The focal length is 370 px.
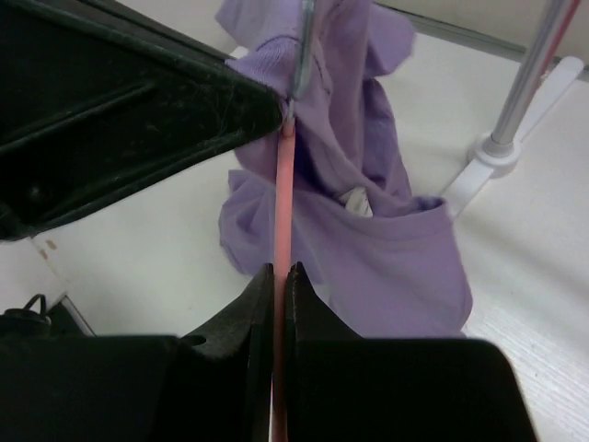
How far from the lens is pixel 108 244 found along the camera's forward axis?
57.6cm

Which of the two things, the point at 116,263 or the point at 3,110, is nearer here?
the point at 3,110

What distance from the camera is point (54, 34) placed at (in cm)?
8.8

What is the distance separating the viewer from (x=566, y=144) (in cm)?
46.2

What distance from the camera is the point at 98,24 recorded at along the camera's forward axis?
8.8cm

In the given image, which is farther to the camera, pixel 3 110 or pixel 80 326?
pixel 80 326

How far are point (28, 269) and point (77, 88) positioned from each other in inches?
24.90

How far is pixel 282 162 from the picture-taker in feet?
0.44

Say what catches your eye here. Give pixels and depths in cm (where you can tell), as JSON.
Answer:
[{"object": "t-shirt", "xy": [386, 267]}, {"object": "pink bar", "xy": [283, 193], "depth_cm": 13.3}]

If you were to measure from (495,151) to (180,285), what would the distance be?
0.45 meters

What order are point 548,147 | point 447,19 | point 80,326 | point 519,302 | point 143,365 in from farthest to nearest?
point 447,19 > point 80,326 > point 548,147 > point 519,302 > point 143,365

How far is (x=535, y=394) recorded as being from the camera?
35.0 centimetres

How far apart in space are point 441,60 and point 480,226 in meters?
0.30

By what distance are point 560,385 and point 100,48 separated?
0.45 meters

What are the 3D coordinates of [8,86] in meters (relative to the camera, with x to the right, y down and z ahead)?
(-0.074, -0.035, 0.092)

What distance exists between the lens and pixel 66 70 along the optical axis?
9.2 centimetres

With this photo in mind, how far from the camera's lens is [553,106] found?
1.613ft

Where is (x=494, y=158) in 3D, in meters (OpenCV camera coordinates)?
(0.245, -0.080, 0.445)
